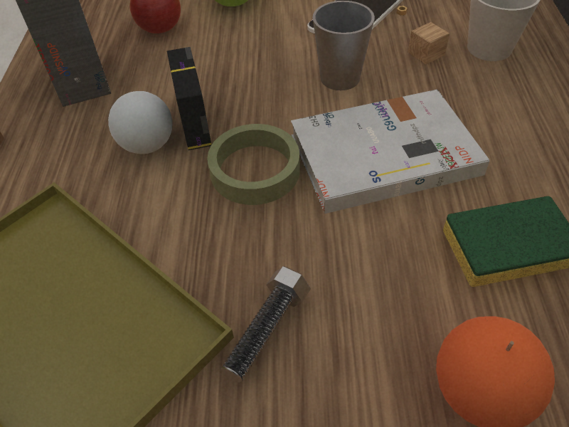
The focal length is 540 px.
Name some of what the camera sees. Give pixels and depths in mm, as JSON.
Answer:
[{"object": "cube", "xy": [428, 43], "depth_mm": 664}, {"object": "book", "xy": [386, 150], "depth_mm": 561}, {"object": "cup", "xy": [342, 47], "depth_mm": 604}]

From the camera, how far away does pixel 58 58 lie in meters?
0.61

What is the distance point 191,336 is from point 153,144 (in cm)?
21.8

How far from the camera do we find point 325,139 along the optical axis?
0.57 m

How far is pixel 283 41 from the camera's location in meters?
0.73

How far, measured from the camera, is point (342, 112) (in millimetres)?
601

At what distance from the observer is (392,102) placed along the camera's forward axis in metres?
0.61

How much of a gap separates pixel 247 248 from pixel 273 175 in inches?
3.83

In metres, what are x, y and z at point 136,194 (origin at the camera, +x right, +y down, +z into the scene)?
(-0.153, -0.020, 0.564)

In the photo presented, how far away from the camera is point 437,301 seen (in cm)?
47.3

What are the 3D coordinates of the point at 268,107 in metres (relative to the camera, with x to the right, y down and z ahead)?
(-0.019, -0.126, 0.645)

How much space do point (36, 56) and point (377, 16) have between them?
1.520 ft

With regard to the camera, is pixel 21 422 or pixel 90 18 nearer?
pixel 21 422

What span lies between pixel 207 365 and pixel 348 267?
152 millimetres

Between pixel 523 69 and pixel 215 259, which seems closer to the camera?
pixel 215 259

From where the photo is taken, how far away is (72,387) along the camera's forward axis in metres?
0.43

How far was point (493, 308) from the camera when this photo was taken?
1.531 feet

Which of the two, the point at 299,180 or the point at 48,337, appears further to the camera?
the point at 299,180
